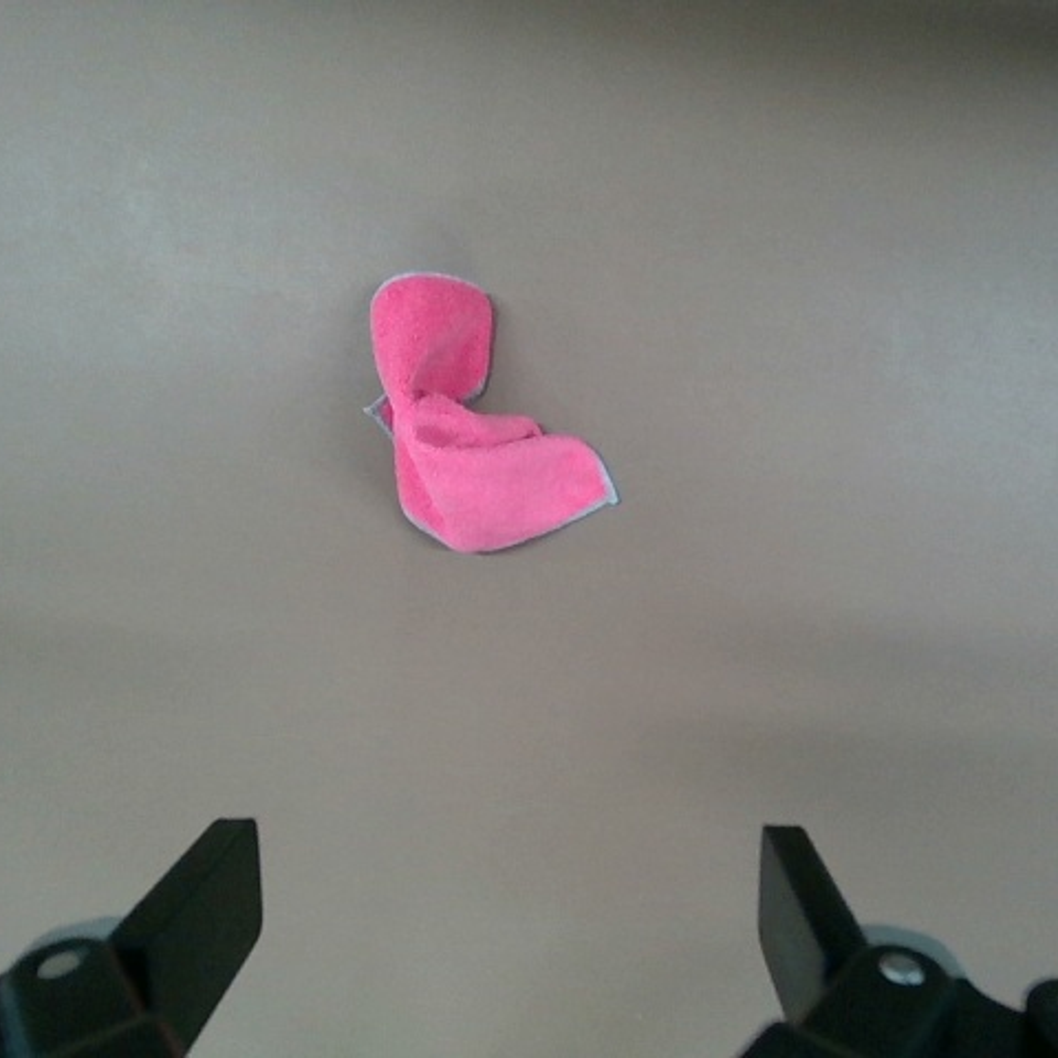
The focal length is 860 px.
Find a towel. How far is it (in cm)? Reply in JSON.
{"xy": [488, 483], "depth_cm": 49.0}
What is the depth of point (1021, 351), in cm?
55.2
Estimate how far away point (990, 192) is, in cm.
53.7
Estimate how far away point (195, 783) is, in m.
0.582
